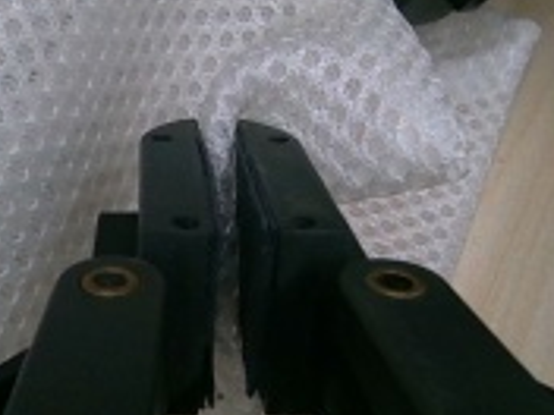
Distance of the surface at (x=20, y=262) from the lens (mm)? 96 mm
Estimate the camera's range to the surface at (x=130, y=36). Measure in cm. 10.2 cm
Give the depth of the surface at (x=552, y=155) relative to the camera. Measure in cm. 15.3 cm
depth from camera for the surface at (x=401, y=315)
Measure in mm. 72 mm
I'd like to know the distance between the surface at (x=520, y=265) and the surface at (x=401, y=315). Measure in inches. 3.2 in
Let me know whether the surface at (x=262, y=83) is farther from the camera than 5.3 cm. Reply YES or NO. YES
